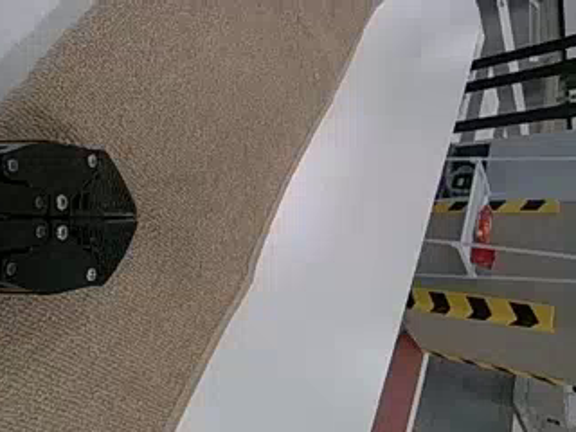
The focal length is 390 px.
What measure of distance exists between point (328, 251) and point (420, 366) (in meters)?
2.652

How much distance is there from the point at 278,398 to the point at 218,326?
0.084 m

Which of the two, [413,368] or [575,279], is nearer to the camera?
[575,279]

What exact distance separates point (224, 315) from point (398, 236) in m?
0.259

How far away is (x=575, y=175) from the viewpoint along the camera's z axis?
7.081ft

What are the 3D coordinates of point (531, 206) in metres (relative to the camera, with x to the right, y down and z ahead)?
(1.334, -0.054, 2.228)

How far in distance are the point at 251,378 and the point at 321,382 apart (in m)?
0.086

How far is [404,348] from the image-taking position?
245.2 centimetres

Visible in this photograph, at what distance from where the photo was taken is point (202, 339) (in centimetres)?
23.0

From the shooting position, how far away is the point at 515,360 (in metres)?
2.254

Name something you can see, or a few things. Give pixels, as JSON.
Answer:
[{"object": "towel", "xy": [207, 108]}]

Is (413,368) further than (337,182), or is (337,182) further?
(413,368)

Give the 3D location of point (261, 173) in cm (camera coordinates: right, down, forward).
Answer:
(-1.9, -2.9, 27.1)

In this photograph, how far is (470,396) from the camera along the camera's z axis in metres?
3.546

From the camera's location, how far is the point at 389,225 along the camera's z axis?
42.9 centimetres

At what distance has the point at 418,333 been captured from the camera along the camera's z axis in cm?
248.7

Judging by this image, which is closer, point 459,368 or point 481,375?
point 459,368

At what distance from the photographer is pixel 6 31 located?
0.152 meters
